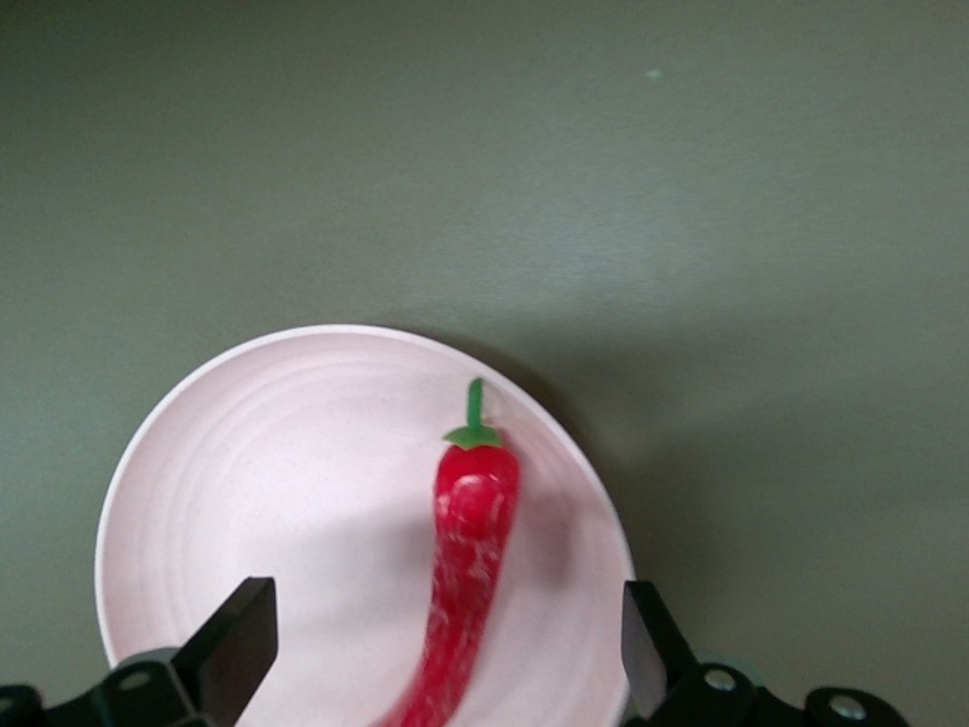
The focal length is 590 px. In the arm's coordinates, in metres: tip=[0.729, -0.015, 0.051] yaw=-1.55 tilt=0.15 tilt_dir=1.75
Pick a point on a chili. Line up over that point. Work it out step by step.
Chili: at (462, 570)
Going straight down, the gripper lands at: (470, 550)
Gap right in the picture ≈ -0.003 m
Gap up in the picture ≈ -0.007 m
Picture right, in the arm's axes = (cos(yaw), sin(yaw)) = (cos(-1.55), sin(-1.55)) = (0.021, -1.000)
Picture up, in the arm's axes = (-sin(yaw), cos(yaw)) = (1.000, 0.021)
Move = gap right * picture right + gap up * picture up = -0.003 * (0.021, -1.000) + (-0.007) * (1.000, 0.021) = (-0.007, 0.003) m
Target = tip + move = (0.729, -0.015) + (-0.007, 0.003) = (0.722, -0.012) m
Distance to move = sqrt((-0.007)^2 + 0.003^2) = 0.008 m
Lined up to begin with (within 0.02 m)? 0.008 < 0.02, so yes
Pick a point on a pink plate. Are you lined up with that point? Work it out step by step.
Pink plate: at (273, 471)
Going straight down, the gripper lands at: (470, 550)
Gap right in the picture ≈ -0.081 m
Gap up in the picture ≈ 0.019 m
Picture right, in the arm's axes = (cos(yaw), sin(yaw)) = (cos(-1.55), sin(-1.55)) = (0.021, -1.000)
Picture up, in the arm's axes = (-sin(yaw), cos(yaw)) = (1.000, 0.021)
Move = gap right * picture right + gap up * picture up = -0.081 * (0.021, -1.000) + 0.019 * (1.000, 0.021) = (0.017, 0.081) m
Target = tip + move = (0.729, -0.015) + (0.017, 0.081) = (0.746, 0.066) m
Distance to move = sqrt(0.017^2 + 0.081^2) = 0.083 m
Lined up (within 0.02 m)? 0.083 >= 0.02, so no
